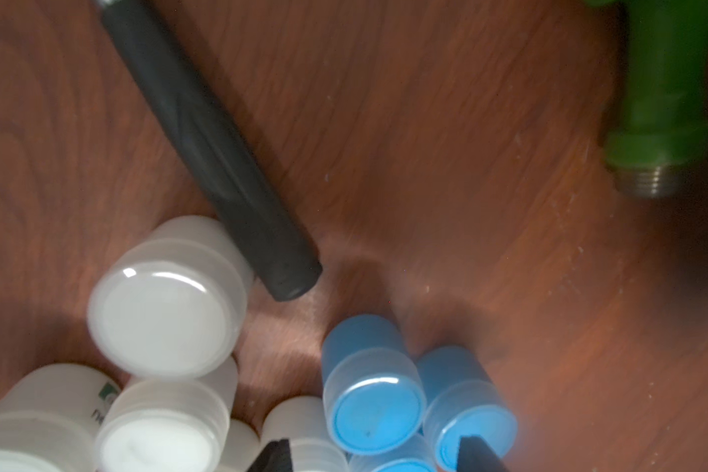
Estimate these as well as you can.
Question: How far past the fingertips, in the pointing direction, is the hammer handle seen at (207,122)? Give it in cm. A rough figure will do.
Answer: That'd be 3 centimetres.

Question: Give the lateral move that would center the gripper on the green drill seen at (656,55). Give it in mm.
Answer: Looks like 81 millimetres to the right.

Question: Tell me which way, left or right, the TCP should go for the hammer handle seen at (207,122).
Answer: Left!

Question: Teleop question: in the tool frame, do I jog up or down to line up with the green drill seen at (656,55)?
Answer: Move the gripper up.

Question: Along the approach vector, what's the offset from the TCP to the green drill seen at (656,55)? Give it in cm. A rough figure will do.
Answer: Around 5 centimetres to go.

